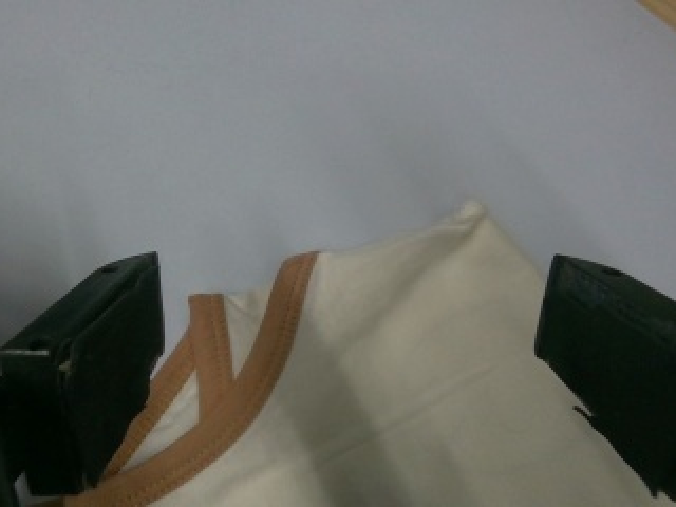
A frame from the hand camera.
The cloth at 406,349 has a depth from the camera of 16 centimeters.
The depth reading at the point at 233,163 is 20 centimeters.
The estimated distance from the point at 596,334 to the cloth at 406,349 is 8 centimeters.
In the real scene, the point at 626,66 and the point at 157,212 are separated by 22 centimeters, point to point.
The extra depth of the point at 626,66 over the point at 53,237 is 4 centimeters.
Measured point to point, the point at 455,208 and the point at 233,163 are 9 centimeters apart.
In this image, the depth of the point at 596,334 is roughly 8 centimeters.
